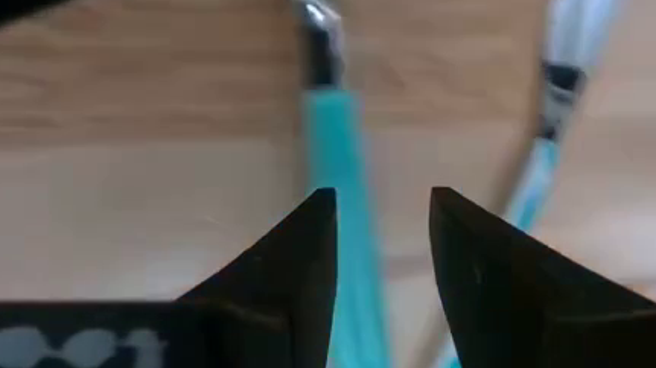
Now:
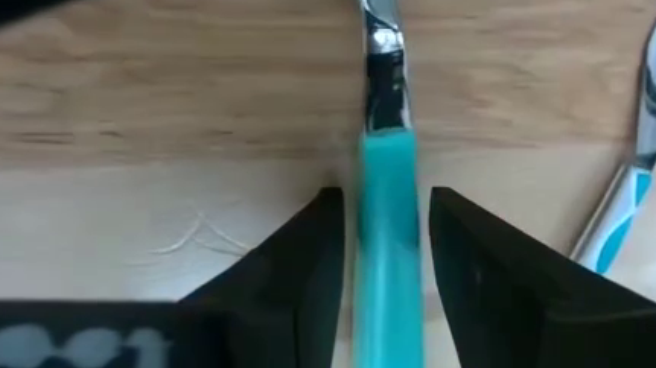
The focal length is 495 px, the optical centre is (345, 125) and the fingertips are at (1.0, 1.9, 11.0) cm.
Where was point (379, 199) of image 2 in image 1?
[324, 154]
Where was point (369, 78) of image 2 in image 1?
[310, 45]
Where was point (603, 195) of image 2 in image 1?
[519, 164]
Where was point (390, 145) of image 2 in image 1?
[330, 102]
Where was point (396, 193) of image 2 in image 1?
[339, 148]
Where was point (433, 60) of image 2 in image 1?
[360, 49]
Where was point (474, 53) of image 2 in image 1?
[394, 44]
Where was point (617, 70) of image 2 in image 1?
[515, 57]
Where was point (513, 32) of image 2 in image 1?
[425, 26]
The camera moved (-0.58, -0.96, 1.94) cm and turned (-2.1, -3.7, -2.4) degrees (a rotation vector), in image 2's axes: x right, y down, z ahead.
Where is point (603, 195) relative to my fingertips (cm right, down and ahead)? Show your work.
In image 1: (519, 164)
Lens distortion: small
Without the rotation = (519, 164) rotated by (2.1, 3.7, 2.4) degrees = (554, 155)
Shift in x = 554 - 603 = -49 px
Pixels from centre = 554 - 345 = 209 px
Depth = (focal length × move right - pixels from centre × move ahead) / shift = (495 × (-0.58) - 209 × 1.94) / (-49) = (-287.1 - 405.46) / (-49) = -692.56 / (-49) = 14.1 cm
Right of the camera = (x - centre x) × depth / focal length = (603 - 345) × 14.1 / 495 = 7.3 cm
Down from the camera = (y - centre y) × depth / focal length = (195 - 125) × 14.1 / 495 = 2.0 cm
Offset = (right, down, depth) - fingertips = (7.3, 2.0, 14.1) - (1.0, 1.9, 11.0) = (6.3, 0.1, 3.1) cm
If I closed now, would that point be between the fingertips? no
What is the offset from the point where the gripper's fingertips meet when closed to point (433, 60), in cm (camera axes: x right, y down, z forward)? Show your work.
In image 1: (360, 49)
Lens distortion: small
Without the rotation = (360, 49) rotated by (2.1, 3.7, 2.4) degrees = (396, 31)
Shift in x = 396 - 433 = -37 px
Pixels from centre = 396 - 345 = 51 px
Depth = (focal length × move right - pixels from centre × move ahead) / shift = (495 × (-0.58) - 51 × 1.94) / (-37) = (-287.1 - 98.94) / (-37) = -386.04 / (-37) = 10.4 cm
Right of the camera = (x - centre x) × depth / focal length = (433 - 345) × 10.4 / 495 = 1.8 cm
Down from the camera = (y - centre y) × depth / focal length = (60 - 125) × 10.4 / 495 = -1.4 cm
Offset = (right, down, depth) - fingertips = (1.8, -1.4, 10.4) - (1.0, 1.9, 11.0) = (0.8, -3.3, -0.6) cm
If I closed now, would that point be between the fingertips? no
